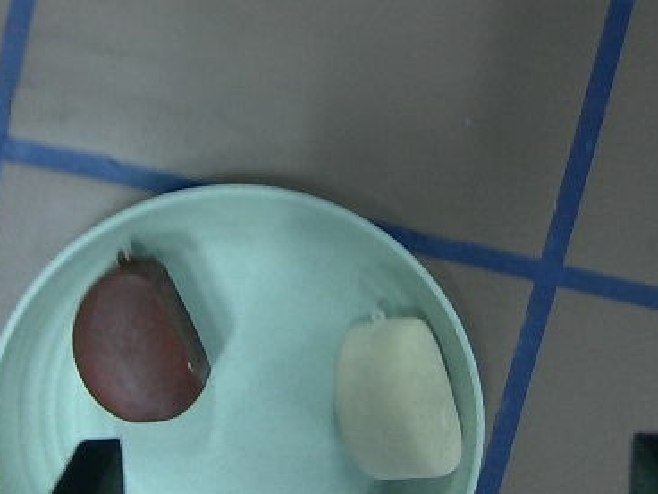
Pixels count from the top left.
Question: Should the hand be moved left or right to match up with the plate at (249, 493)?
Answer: Left

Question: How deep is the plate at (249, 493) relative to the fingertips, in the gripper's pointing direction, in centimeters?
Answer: 18.8 cm

